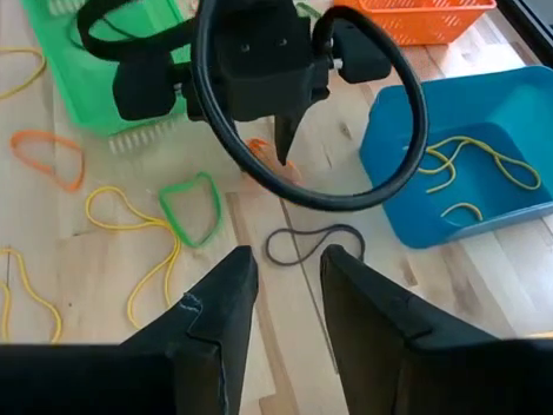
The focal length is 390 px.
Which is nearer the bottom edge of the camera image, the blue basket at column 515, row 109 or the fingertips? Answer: The fingertips are nearer the bottom of the camera image than the blue basket at column 515, row 109.
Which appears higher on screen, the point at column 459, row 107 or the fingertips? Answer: In the picture, the point at column 459, row 107 appears higher than the fingertips.
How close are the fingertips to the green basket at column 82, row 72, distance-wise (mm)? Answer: Looks like 326 mm.
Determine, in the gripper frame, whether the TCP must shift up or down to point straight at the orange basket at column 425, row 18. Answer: Move up.
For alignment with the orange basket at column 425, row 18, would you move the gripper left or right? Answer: Right, I think.
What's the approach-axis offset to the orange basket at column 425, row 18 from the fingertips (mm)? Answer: Approximately 335 mm.
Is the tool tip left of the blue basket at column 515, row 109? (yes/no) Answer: Yes
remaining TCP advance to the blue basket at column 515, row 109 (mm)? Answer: Approx. 283 mm.
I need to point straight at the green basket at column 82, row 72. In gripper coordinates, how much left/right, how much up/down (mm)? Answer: Move the gripper 171 mm to the left and 42 mm up.
